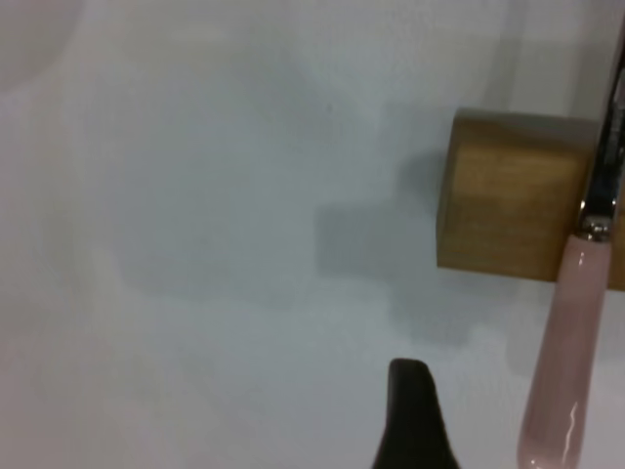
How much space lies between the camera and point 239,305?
0.19 m

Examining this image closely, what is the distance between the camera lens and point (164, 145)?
0.17 m

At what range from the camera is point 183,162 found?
0.17 m

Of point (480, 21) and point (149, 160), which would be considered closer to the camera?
point (480, 21)

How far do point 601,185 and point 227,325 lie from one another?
117 millimetres

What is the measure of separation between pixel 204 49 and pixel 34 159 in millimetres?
65

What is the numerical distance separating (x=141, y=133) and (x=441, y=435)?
12.1 centimetres

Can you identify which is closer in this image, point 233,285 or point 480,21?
point 480,21

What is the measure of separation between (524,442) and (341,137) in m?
0.09

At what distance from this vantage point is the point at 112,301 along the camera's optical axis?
0.20 m

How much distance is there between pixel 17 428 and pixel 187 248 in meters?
0.11

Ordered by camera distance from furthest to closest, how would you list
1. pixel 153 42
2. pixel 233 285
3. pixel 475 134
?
pixel 233 285, pixel 153 42, pixel 475 134

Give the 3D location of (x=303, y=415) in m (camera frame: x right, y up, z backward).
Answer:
(-0.002, -0.060, -0.201)

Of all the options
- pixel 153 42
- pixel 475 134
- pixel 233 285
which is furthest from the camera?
pixel 233 285

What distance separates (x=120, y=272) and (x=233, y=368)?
0.160 ft

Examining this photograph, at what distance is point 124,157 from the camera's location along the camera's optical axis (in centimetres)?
17.6

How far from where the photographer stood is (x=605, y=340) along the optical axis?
17.1cm

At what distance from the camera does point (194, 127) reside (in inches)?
6.62

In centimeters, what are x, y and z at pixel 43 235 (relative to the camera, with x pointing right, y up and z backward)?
(-8.5, 0.1, -19.2)

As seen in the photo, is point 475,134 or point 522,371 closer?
point 475,134

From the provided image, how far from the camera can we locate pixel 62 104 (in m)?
0.17

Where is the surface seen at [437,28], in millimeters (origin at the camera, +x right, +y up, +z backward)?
(32, 52, -146)

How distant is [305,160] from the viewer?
0.17 metres
